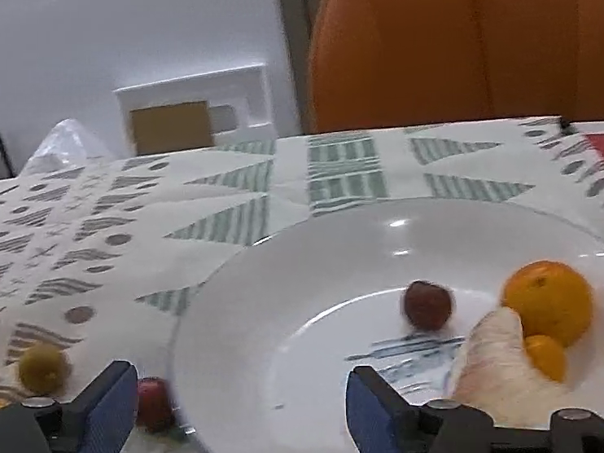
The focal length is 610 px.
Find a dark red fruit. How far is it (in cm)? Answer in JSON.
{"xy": [427, 304], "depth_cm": 26.8}
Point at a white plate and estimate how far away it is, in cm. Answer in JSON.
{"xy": [279, 345], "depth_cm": 28.6}
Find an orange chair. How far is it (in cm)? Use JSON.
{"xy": [483, 35], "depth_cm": 72.7}
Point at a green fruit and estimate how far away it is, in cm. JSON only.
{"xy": [43, 367], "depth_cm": 29.1}
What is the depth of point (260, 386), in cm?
26.3
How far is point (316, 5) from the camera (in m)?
1.609
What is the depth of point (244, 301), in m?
0.292
